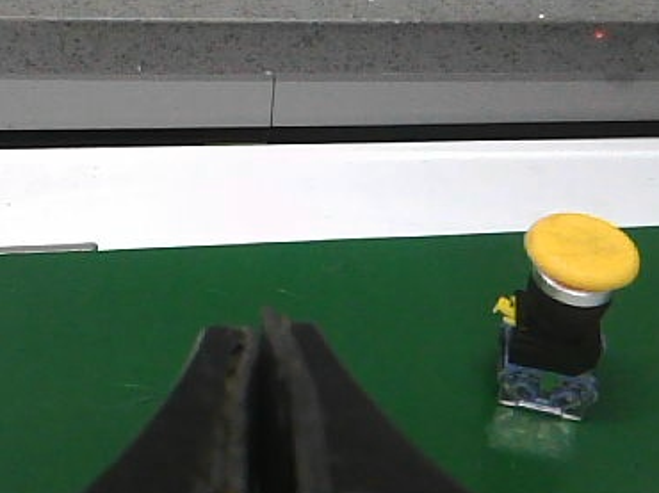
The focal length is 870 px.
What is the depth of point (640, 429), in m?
0.332
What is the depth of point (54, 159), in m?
0.584
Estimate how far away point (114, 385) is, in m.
0.343
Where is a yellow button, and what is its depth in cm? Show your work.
Location: (586, 255)
Endpoints: (528, 252), (638, 252)
Size in the image = 638 − 528 = 110 px
True size ≈ 3.7 cm
Distance = focal length × true size / size in the image = 870 × 3.7 / 110 = 29.3 cm
